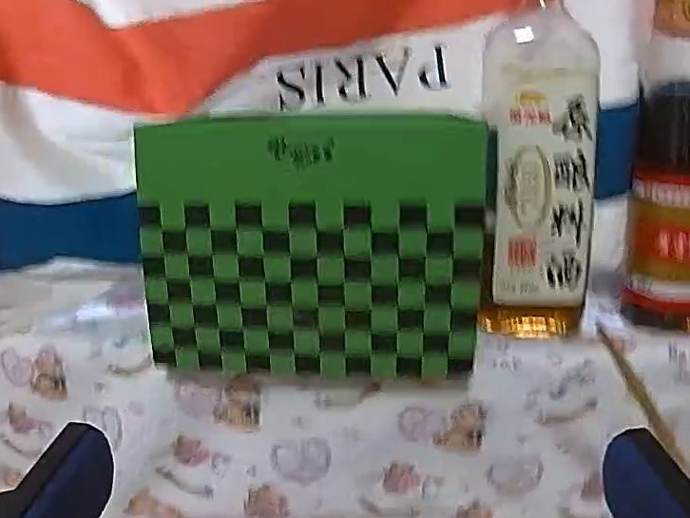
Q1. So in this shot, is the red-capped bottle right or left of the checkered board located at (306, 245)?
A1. right

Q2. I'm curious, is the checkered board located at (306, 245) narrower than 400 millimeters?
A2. yes

